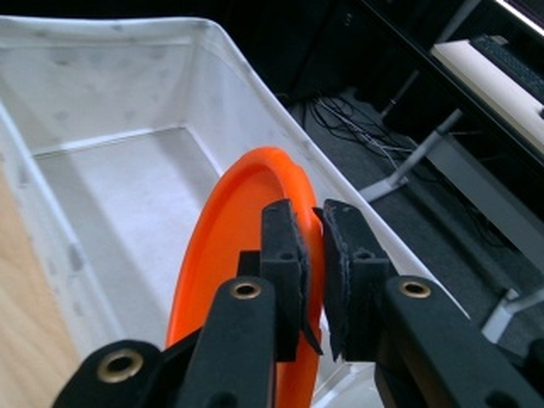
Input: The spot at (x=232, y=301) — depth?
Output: 2.8 in
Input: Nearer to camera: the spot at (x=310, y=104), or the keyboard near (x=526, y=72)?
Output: The keyboard near (x=526, y=72)
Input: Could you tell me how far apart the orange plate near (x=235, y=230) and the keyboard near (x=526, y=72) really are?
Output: 54.3 in
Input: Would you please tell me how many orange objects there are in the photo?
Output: There is one orange object in the photo.
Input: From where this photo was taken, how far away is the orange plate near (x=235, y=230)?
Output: 8.5 in
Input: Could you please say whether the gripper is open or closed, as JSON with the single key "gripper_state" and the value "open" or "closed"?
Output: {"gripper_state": "closed"}
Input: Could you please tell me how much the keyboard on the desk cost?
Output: I'm sorry, but the keyboard's price can't be told from this photo.
